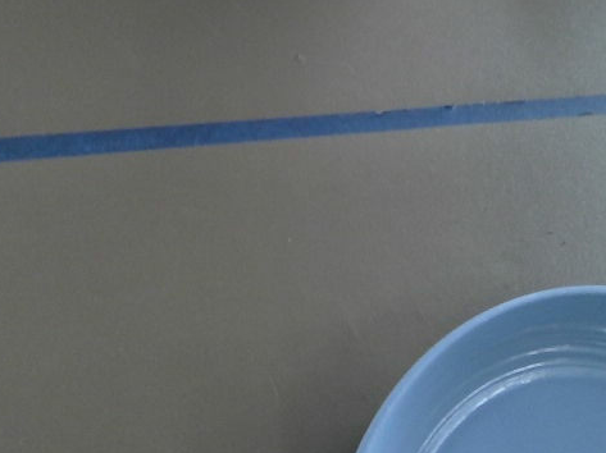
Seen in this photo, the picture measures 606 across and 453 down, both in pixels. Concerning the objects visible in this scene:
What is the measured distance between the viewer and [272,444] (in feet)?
0.629

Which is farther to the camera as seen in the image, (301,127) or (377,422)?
(301,127)

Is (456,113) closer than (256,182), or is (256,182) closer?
(256,182)

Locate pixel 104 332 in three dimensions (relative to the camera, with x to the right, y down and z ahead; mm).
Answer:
(-65, 35, 197)

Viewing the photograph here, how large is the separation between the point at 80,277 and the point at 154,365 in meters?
0.039

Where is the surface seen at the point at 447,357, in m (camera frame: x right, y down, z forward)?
(0.045, 0.041, 0.184)

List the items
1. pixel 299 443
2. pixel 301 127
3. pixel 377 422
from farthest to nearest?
pixel 301 127 > pixel 299 443 > pixel 377 422

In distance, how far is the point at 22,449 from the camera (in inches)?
7.12

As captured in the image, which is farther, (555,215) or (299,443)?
(555,215)

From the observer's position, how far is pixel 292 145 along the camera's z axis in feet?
0.768

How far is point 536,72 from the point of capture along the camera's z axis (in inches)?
10.49

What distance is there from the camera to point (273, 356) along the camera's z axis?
0.202m

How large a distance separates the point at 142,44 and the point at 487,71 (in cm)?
14.5

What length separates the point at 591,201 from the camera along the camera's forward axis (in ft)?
0.805

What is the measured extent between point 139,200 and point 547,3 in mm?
211

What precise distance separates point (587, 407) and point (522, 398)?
2.6 cm

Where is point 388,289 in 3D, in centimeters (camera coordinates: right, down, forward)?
(3.2, 2.3, 21.8)

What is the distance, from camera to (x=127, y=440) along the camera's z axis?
0.610 feet

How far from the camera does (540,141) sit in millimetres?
253

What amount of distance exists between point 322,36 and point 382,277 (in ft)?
0.353

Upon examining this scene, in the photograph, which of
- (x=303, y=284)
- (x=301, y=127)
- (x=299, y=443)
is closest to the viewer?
(x=299, y=443)

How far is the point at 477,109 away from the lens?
25.4cm

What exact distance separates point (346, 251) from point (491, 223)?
0.201ft
